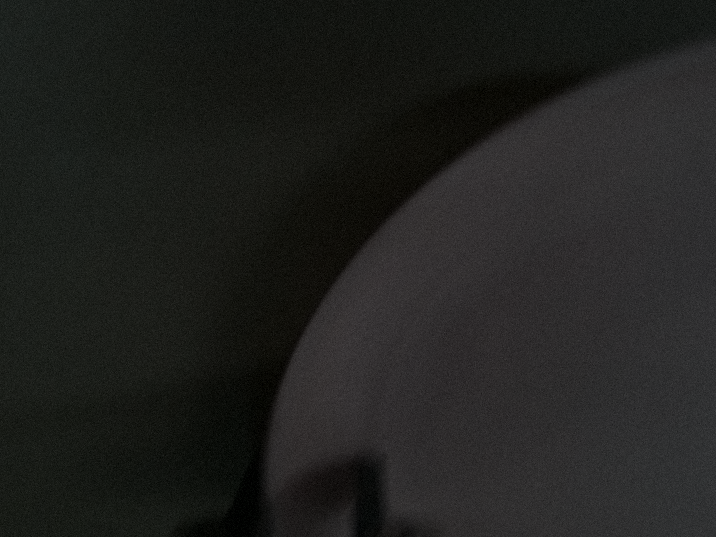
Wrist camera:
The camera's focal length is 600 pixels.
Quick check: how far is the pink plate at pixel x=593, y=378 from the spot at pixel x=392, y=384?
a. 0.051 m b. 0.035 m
a. 0.051 m
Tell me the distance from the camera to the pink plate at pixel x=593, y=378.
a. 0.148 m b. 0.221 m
a. 0.148 m
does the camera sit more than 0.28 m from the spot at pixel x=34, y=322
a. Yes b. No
b. No
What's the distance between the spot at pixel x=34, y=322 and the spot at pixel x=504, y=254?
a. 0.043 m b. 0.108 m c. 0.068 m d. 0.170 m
b. 0.108 m
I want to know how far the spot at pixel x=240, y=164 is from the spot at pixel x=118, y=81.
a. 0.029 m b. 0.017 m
a. 0.029 m
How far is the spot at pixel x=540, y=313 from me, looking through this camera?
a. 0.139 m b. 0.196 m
a. 0.139 m
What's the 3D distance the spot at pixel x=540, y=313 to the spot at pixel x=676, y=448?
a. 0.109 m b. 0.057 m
b. 0.057 m
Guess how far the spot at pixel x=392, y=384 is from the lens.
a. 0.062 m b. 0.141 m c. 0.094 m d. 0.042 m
b. 0.141 m
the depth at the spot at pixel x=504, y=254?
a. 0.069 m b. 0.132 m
b. 0.132 m
